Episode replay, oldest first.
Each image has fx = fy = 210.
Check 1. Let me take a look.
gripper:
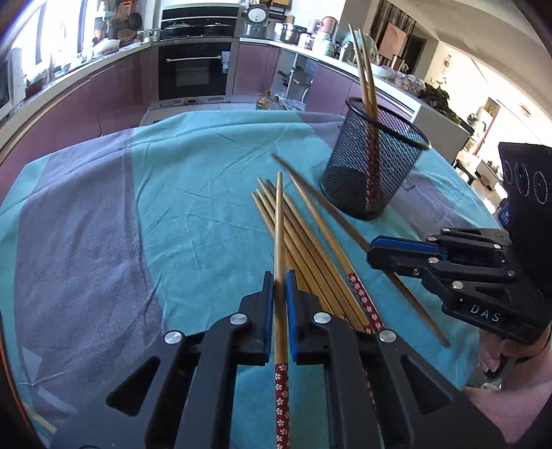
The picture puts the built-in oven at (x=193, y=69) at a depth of 166.9 cm.
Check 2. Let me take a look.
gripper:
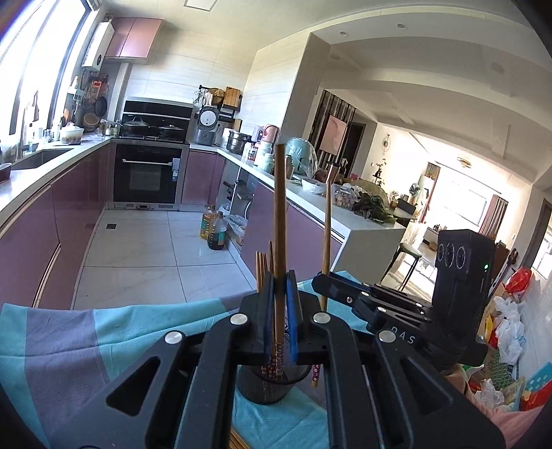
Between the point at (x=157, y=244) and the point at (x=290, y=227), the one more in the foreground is the point at (x=290, y=227).
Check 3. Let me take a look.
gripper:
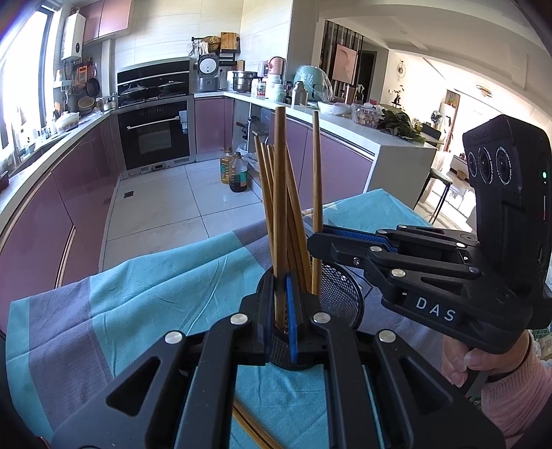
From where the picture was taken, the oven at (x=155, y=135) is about 185.0 cm away.
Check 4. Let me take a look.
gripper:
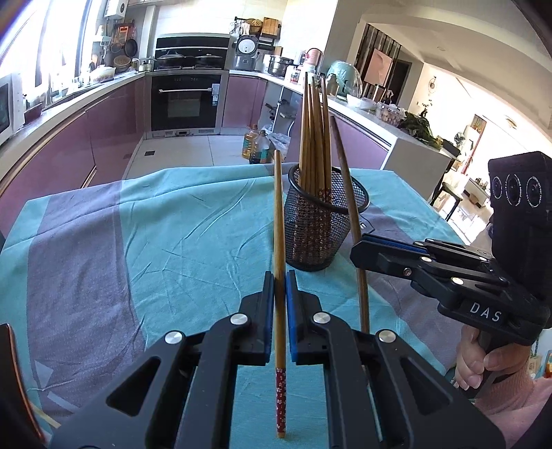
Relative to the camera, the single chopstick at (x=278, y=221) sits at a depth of 13.2 cm.
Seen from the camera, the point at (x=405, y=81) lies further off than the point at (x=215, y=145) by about 109.7 cm.
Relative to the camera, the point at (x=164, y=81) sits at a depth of 163.1 cm.
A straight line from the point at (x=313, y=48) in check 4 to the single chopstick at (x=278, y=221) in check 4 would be 186.4 cm long.
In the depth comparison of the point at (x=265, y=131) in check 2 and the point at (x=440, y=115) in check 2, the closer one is the point at (x=265, y=131) in check 2.
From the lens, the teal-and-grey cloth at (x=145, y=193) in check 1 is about 15.6 cm away.
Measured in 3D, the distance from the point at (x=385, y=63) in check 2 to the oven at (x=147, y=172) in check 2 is 299.4 cm.
